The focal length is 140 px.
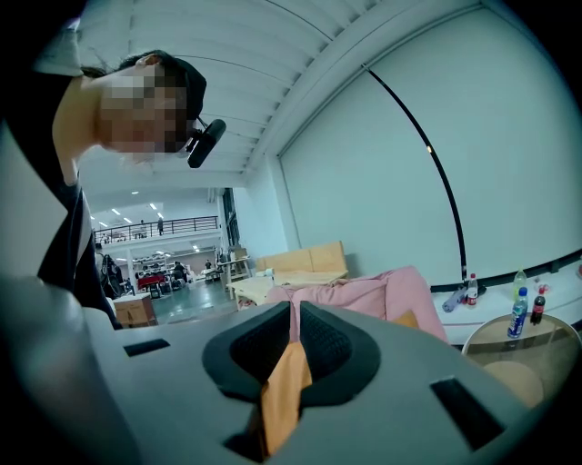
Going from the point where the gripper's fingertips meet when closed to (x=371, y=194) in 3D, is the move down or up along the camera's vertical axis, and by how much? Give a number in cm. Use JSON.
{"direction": "up", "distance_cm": 40.5}

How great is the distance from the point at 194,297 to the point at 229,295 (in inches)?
50.19

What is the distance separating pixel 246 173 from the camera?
2.74 meters

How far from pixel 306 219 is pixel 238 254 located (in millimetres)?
1771

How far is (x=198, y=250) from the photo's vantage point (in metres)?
5.41

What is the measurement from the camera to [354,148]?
3.724 ft

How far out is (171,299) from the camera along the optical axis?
10.070 ft

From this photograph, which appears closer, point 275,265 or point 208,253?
point 275,265

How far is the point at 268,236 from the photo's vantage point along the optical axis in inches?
91.72

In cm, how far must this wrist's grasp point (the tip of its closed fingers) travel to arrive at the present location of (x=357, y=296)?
45.5

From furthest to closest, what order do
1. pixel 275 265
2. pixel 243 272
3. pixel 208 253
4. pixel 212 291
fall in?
pixel 208 253, pixel 212 291, pixel 243 272, pixel 275 265

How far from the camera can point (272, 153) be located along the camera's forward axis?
6.860ft

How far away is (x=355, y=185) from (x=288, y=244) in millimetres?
1147

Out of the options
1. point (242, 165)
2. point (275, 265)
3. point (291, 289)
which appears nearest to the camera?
point (291, 289)

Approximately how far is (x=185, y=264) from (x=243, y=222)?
4022mm

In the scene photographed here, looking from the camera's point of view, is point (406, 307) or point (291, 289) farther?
point (291, 289)

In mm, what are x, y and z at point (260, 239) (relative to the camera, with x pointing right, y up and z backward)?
(-612, -99, -2621)

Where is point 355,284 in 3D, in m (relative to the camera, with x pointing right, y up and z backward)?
(0.245, -0.196, -0.487)

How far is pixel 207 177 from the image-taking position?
2.46 m

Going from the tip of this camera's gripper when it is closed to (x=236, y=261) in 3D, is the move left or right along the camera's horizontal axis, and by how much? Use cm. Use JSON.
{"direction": "left", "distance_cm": 109.8}

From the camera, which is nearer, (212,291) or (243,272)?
(243,272)

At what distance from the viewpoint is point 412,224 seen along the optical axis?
0.85 m

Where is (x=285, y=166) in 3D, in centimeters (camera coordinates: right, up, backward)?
(-9.5, 107.3, -203.8)

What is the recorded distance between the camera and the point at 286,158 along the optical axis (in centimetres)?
199.8

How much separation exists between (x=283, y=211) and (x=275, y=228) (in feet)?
0.97

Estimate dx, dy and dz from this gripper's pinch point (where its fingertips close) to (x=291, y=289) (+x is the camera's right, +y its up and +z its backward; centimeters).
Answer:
(0.4, -20.7, -51.3)

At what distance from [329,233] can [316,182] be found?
65.0 centimetres
